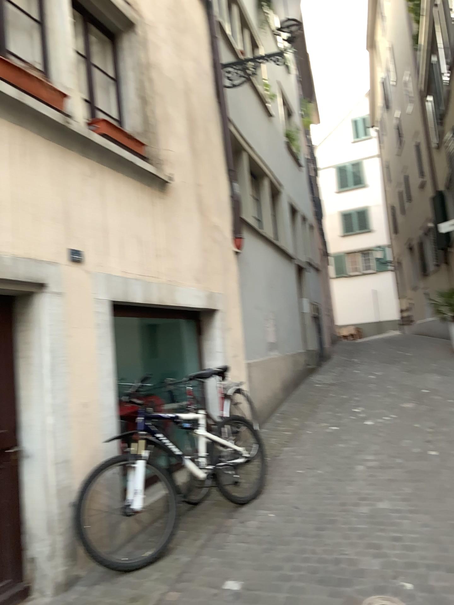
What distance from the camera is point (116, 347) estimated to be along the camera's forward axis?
15.4 ft

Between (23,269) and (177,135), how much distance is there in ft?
7.95

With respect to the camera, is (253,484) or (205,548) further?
(253,484)

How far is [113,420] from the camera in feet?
13.0

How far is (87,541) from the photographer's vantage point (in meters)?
2.98

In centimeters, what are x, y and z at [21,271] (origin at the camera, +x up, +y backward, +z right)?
(16, -280, -115)

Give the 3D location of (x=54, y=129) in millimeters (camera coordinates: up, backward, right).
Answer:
(1056, -3100, -1073)

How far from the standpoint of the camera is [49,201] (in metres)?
3.01

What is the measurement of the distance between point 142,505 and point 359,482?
1681 millimetres

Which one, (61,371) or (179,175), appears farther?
(179,175)

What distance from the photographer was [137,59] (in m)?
4.45

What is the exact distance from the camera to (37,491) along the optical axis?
9.14 ft

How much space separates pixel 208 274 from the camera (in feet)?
16.2

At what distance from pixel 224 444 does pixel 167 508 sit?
23.8 inches

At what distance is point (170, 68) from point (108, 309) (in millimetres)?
2616

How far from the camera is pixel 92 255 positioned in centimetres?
334

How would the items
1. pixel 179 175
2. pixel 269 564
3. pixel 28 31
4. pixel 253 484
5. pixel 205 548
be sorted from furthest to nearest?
pixel 179 175, pixel 253 484, pixel 28 31, pixel 205 548, pixel 269 564

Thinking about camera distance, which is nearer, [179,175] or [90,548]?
[90,548]

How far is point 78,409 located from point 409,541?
6.89ft

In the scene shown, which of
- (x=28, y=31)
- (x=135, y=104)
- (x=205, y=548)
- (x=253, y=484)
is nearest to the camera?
(x=205, y=548)

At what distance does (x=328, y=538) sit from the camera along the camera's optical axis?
3049 millimetres

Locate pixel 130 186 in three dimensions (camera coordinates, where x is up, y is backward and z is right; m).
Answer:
(0.88, -3.87, -0.75)

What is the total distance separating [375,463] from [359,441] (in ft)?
2.19
